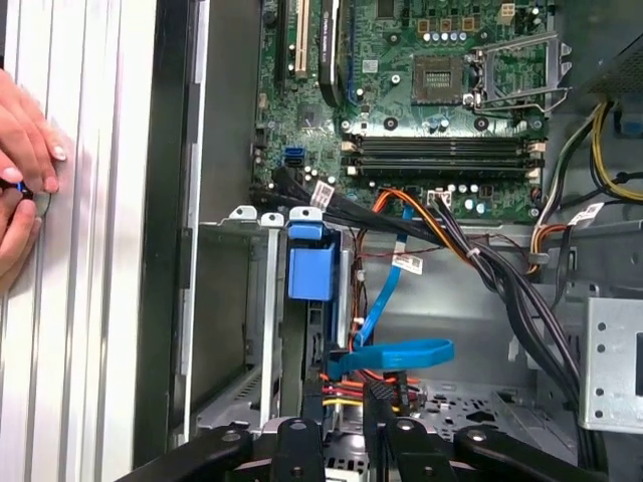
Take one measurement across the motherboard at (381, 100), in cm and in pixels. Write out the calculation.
Physical size ≈ 24.7 cm
Endpoints: (258, 92), (546, 113)
Apparent size = √((546 − 258)² + (113 − 92)²) = 289 px
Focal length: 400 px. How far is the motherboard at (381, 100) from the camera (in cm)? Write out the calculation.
Depth = focal length × physical size / apparent size = 400 × 24.7 / 289 = 34.2 cm
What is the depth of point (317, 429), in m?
0.110
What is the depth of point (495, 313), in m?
0.346
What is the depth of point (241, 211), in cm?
21.8
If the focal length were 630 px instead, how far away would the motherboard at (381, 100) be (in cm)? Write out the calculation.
Depth = focal length × physical size / apparent size = 630 × 24.7 / 289 = 53.8 cm
